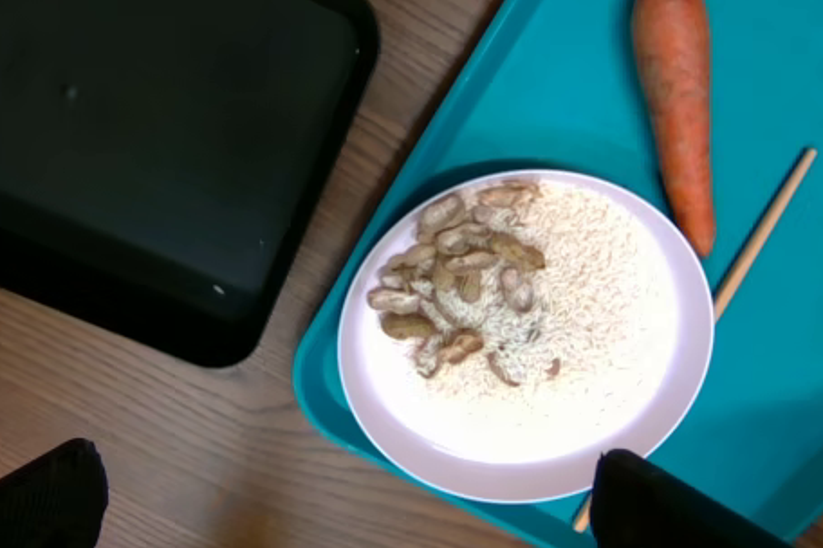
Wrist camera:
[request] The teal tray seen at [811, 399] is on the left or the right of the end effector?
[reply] right
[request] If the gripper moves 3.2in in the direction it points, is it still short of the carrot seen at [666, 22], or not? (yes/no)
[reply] yes
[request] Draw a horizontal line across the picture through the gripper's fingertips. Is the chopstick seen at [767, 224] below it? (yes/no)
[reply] no
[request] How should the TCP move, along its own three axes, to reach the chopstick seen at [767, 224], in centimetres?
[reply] 20.5 to the right, 3.6 down and 19.5 forward
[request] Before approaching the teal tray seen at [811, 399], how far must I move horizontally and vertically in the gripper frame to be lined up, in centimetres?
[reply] 25.3 to the right and 13.4 down
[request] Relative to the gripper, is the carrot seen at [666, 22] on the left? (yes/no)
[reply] no
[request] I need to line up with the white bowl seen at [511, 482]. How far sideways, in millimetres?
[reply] 91 to the right
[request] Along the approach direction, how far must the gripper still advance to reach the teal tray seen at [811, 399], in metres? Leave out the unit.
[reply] 0.183
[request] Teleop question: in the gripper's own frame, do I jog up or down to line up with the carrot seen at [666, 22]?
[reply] up
